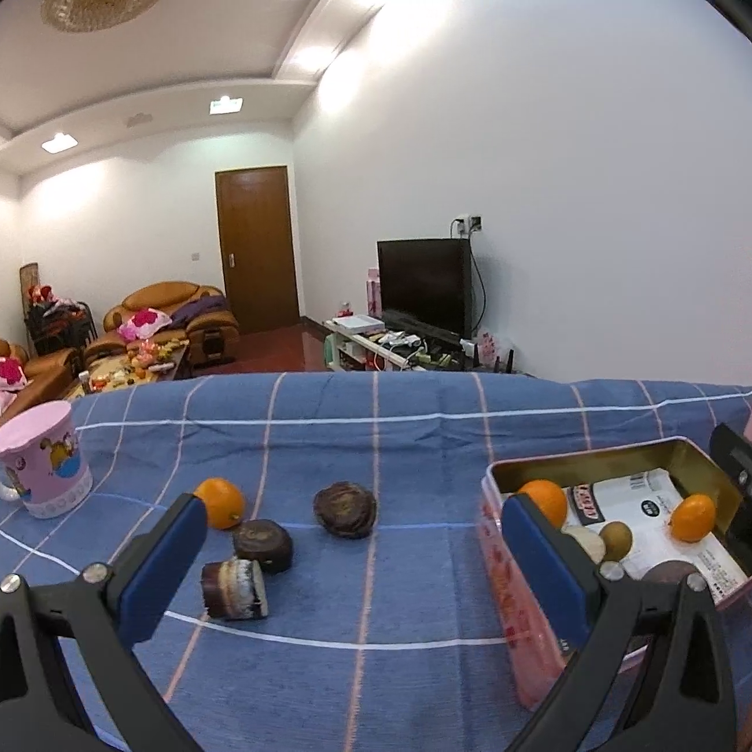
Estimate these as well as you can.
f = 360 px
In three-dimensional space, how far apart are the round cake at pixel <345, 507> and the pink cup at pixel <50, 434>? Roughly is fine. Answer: 10 inches
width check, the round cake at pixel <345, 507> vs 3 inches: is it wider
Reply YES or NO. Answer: NO
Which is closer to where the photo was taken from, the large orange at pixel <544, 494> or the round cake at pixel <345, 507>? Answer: The large orange
